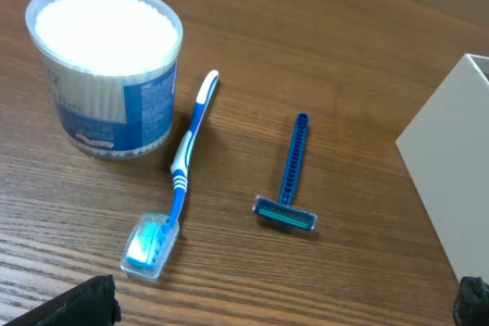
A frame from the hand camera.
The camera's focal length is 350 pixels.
1. how far is the toothbrush @ (154,232) off the gripper centerline, left or right?
Options: left: 7.6 cm | right: 7.6 cm
left: 7.6 cm
2. how far forward must the claw go to be level with the toothbrush @ (154,232)
Options: 13.7 cm | 9.5 cm
9.5 cm
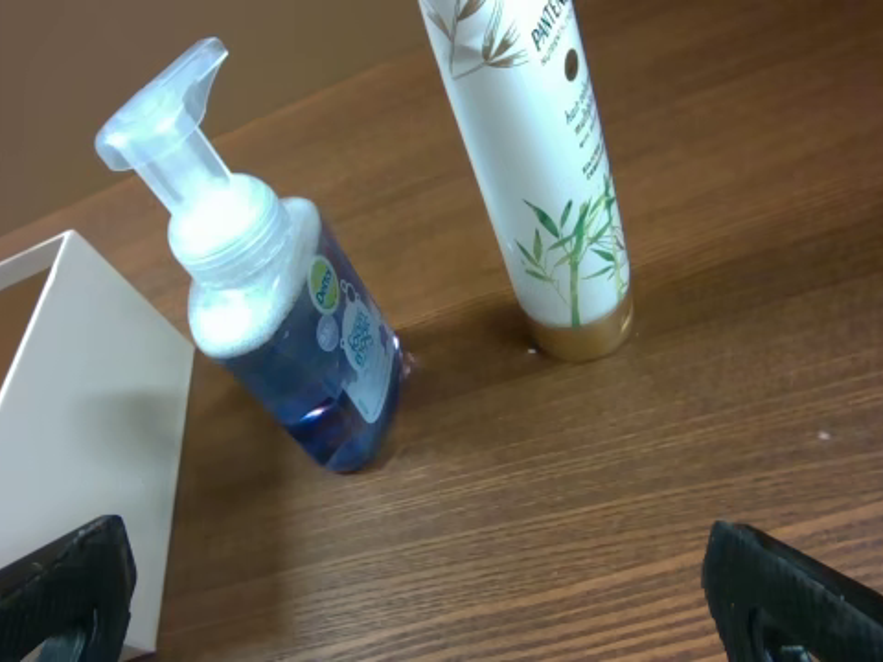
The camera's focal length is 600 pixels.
3. how far is the box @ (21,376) off the gripper centerline, left or right?
Options: right: 16.8 cm | left: 16.8 cm
left: 16.8 cm
4. how far forward must the claw go to be level with the box
Options: 6.5 cm | 13.7 cm
13.7 cm
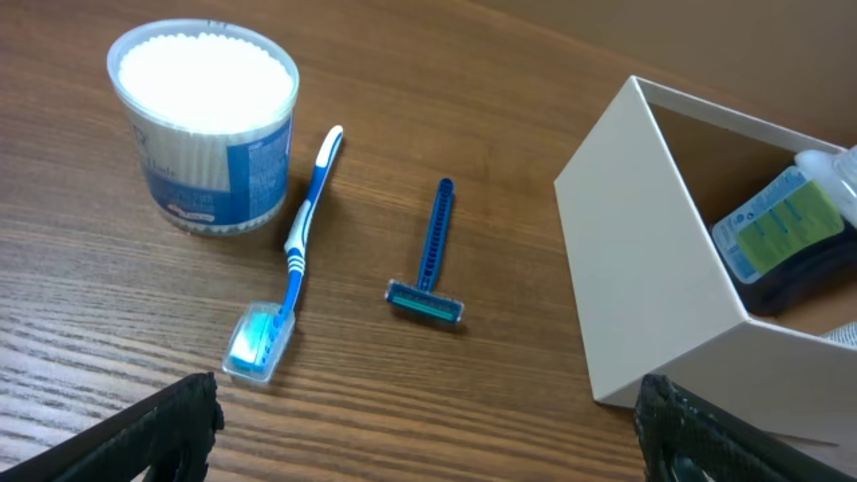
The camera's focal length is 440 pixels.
5. how far is the toothbrush @ (265,323) off the gripper centerline, left or right?
Options: left: 7.7 cm | right: 7.7 cm
left: 7.7 cm
6. how far forward must the claw go to be level with the box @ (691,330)
Options: 9.0 cm | 4.8 cm
9.0 cm
